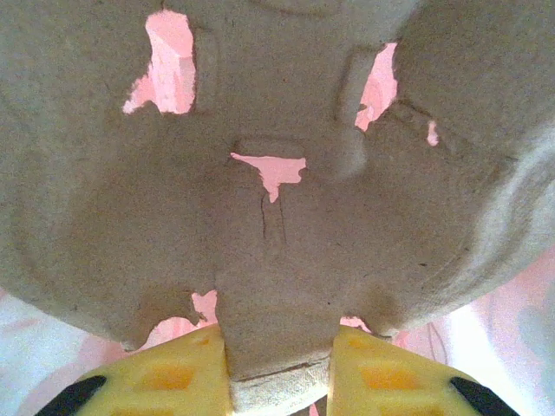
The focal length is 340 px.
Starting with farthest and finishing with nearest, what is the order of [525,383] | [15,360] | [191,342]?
[525,383], [15,360], [191,342]

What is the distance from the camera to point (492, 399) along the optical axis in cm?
5.7

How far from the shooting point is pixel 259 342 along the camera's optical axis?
0.273 feet

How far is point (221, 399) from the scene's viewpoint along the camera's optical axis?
0.070 meters

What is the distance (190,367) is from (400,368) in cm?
4.3

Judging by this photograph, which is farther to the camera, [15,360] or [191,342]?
[15,360]

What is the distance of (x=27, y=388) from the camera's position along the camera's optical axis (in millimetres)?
288

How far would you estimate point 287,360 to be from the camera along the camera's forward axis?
8.1 centimetres

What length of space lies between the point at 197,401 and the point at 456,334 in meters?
0.323

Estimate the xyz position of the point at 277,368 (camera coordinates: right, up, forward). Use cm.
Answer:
(0.0, -3.8, 8.1)

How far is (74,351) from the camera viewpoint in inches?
11.14

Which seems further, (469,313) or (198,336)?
(469,313)

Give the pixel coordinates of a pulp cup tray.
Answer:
[278,173]

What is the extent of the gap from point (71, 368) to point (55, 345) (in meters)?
0.025

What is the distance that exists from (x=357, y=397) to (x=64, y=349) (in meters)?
0.306

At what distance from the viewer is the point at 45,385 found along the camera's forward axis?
0.289m

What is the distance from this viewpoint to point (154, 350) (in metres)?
0.074

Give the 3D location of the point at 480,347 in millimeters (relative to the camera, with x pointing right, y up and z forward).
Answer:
(192, -129, 319)
